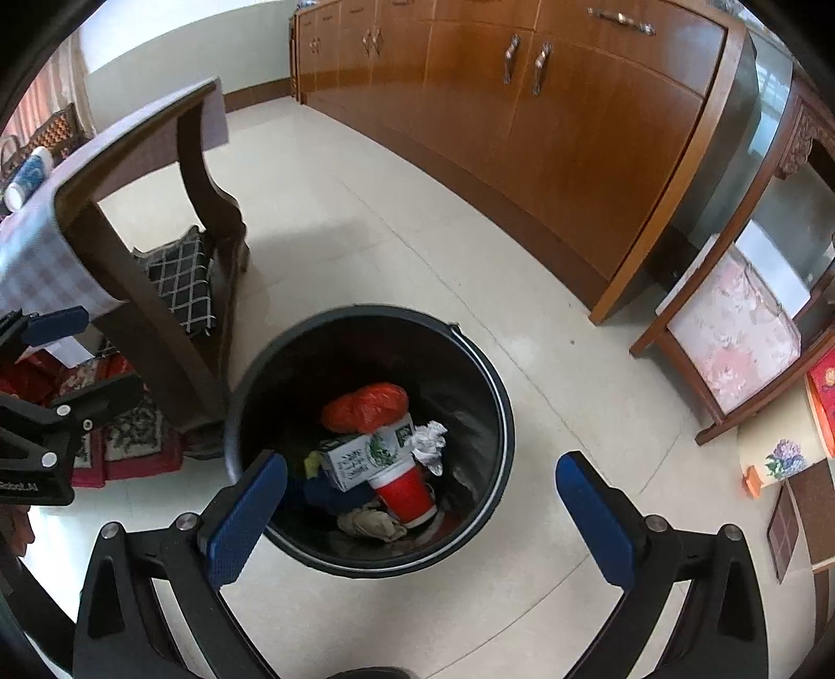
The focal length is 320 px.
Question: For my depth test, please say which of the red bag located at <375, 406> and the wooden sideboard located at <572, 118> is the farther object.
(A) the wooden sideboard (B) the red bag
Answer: (A)

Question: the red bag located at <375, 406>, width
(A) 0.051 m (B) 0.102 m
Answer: (A)

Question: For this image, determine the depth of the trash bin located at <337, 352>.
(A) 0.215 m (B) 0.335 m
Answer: (B)

